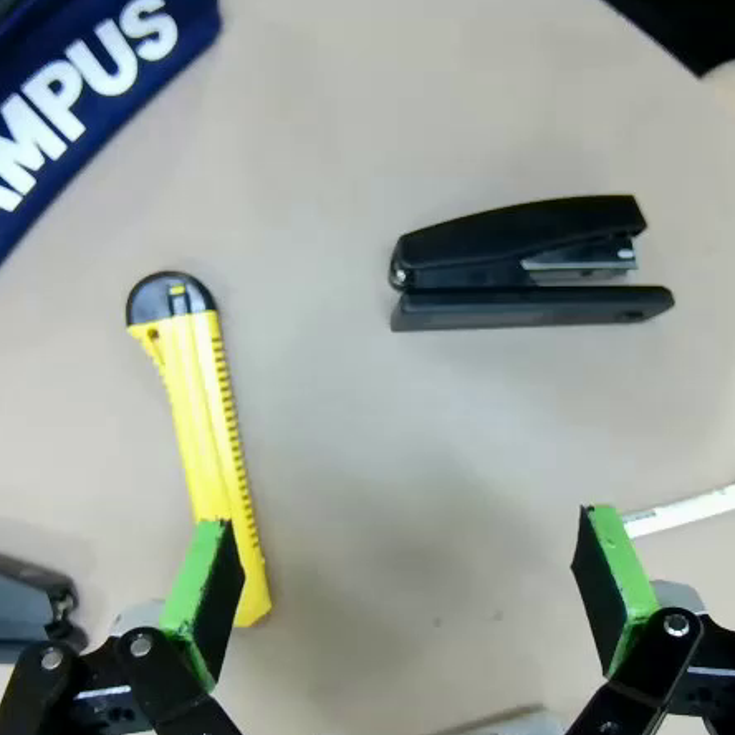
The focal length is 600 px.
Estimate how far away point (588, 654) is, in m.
0.248
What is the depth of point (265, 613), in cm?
22.9
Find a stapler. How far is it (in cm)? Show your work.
Pixel: (505, 267)
Edges: (528, 204), (532, 325)
Apparent size = √((532 − 528)² + (325 − 204)²) = 121 px
Actual size ≈ 5.1 cm
Distance = focal length × actual size ÷ apparent size = 600 × 5.1 ÷ 121 = 25.3 cm
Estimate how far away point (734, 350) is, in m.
0.274
